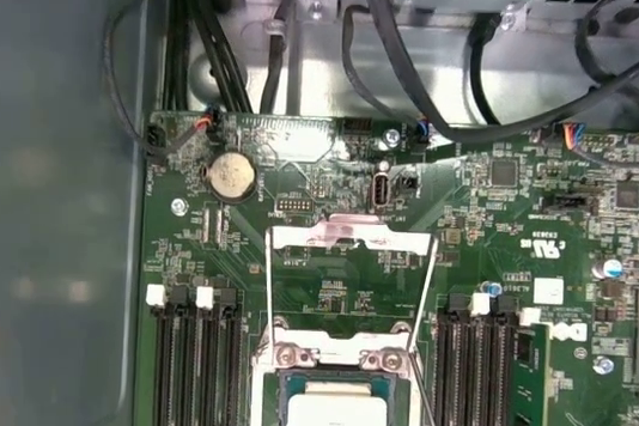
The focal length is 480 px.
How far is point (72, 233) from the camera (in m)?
0.158
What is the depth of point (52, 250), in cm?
14.6
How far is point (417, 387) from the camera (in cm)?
21.0
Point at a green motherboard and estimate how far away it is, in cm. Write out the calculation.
Location: (329, 257)
Endpoints: (138, 333), (636, 341)
Span in the image = √((636 − 138)² + (341 − 333)²) = 498 px
Physical span ≈ 22.4 cm
Depth = focal length × physical span / span in the image = 480 × 22.4 / 498 = 21.6 cm
